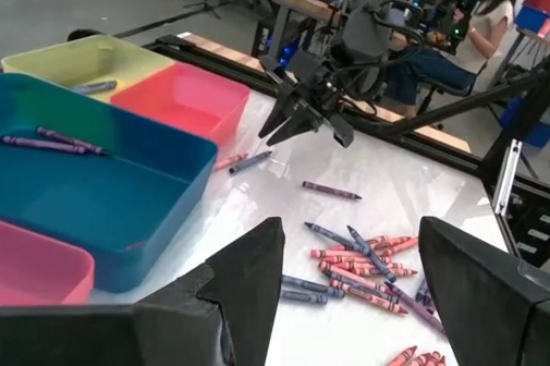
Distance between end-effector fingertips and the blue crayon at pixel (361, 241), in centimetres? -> 35.4 centimetres
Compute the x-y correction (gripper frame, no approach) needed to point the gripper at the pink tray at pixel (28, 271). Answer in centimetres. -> left 24.1 centimetres; down 11.2 centimetres
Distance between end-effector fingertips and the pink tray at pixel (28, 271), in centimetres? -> 29.9 centimetres
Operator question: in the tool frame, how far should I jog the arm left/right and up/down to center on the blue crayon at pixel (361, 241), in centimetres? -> right 4.4 centimetres; down 18.1 centimetres
